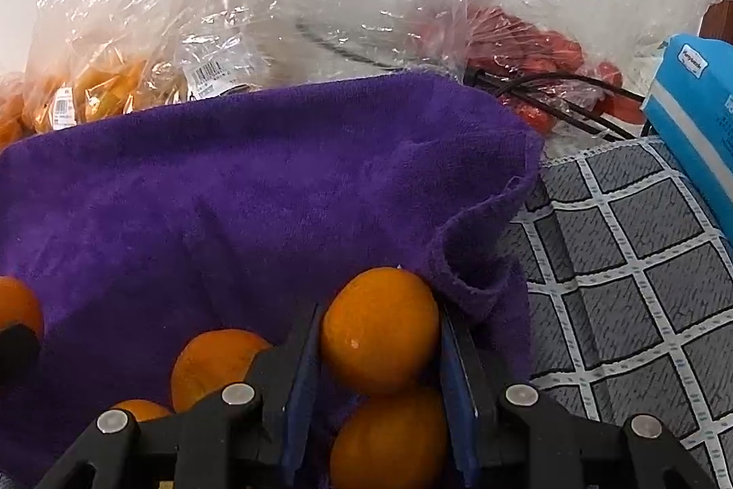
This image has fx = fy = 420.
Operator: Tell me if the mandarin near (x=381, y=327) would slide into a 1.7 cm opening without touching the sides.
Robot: No
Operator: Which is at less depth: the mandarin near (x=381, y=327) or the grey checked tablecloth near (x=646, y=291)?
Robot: mandarin
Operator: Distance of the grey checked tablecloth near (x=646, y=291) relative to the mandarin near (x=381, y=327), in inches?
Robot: 4.6
